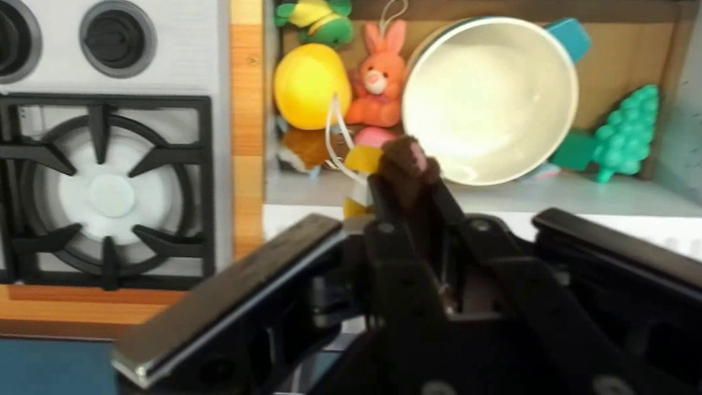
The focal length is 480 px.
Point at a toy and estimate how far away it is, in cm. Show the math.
Location: (380, 80)
Endpoints: (371, 125), (382, 36)
Span in the image = sqrt((382 - 371)^2 + (125 - 36)^2) = 90 px
Actual span ≈ 7.4 cm
Distance = focal length * actual span / span in the image = 480 * 7.4 / 90 = 39.5 cm
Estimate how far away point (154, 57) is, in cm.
30.5
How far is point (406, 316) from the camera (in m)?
0.085
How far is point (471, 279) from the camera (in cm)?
11.3
